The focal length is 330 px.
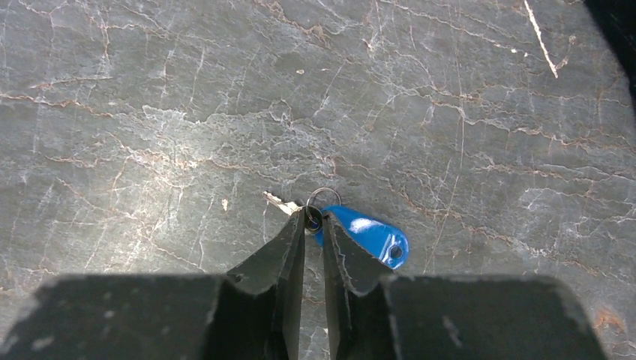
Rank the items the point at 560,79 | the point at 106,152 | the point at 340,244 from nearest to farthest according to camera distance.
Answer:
the point at 340,244 → the point at 106,152 → the point at 560,79

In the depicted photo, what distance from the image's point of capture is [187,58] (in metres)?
0.156

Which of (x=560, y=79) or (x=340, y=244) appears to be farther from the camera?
(x=560, y=79)

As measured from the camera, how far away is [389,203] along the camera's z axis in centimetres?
16.4

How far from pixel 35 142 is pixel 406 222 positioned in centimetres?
18.1

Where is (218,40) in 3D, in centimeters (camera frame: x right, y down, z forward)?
(-4.8, -6.9, 15.8)

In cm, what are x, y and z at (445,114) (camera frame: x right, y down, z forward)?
(6.7, -3.5, 16.7)

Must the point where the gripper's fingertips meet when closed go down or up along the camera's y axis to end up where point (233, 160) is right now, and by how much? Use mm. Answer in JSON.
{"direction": "up", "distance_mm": 27}

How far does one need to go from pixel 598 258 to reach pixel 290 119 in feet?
0.592

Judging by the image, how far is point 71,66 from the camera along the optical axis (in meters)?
0.151

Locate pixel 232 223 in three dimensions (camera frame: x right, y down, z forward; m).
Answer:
(-0.041, 0.020, 0.157)

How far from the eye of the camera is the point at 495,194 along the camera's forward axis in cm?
16.9

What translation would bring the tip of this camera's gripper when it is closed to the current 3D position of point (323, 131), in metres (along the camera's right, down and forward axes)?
(0.005, -0.041, 0.012)

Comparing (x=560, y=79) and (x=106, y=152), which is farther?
(x=560, y=79)

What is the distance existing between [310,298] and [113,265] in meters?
0.095

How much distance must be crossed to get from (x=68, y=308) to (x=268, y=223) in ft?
0.417

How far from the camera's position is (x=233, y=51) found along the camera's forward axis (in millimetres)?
158

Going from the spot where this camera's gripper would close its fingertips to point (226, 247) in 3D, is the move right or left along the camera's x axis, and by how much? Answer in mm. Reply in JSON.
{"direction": "left", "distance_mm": 42}

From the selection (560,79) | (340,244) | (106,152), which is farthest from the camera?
(560,79)

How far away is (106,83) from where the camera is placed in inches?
6.01

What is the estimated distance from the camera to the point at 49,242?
0.489 feet

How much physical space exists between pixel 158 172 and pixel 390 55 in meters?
0.129

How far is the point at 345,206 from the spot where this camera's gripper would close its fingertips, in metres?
0.021

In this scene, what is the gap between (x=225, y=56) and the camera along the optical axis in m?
0.158

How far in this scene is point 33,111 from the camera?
150 millimetres

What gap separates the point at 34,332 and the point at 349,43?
16.3 centimetres
